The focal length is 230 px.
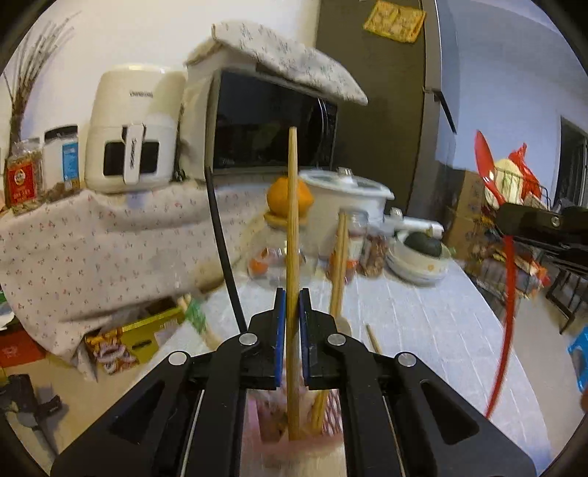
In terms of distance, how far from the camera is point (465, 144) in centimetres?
109.9

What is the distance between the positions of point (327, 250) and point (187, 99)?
520mm

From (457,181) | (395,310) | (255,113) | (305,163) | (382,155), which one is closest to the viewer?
(395,310)

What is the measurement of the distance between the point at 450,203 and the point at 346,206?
1.320m

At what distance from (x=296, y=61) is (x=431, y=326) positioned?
0.678m

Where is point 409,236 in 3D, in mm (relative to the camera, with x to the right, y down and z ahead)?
(268, -9, 476)

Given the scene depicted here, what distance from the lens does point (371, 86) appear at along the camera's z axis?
710mm

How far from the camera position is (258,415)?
11.5 centimetres

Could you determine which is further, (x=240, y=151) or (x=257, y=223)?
(x=257, y=223)

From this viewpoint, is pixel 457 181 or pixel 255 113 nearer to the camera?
pixel 255 113

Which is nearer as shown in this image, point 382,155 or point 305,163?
point 305,163

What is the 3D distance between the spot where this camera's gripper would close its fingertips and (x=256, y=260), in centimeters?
30.0

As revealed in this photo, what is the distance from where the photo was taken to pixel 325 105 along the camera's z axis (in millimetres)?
614

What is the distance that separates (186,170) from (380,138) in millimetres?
687

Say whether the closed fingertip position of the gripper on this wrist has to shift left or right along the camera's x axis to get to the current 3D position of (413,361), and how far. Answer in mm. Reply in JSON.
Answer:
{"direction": "right", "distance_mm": 41}

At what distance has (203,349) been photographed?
0.254m

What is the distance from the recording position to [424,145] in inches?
25.75

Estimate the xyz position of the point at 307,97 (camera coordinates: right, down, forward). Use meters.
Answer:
(0.039, -0.410, 0.556)

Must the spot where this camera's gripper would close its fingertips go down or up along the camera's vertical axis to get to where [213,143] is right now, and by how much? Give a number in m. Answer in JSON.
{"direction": "up", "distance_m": 0.241}

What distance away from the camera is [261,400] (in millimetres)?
126

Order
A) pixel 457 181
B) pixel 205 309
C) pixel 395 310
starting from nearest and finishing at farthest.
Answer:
pixel 205 309
pixel 395 310
pixel 457 181

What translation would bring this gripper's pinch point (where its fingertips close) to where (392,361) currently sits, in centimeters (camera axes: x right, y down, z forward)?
(3.6, 0.9, -6.3)

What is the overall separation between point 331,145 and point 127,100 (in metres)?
0.622

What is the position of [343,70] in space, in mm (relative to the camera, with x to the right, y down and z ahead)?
(164, -558, 581)

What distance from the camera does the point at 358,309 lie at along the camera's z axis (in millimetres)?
374

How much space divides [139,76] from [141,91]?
0.122 ft

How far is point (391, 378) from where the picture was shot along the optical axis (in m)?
0.062
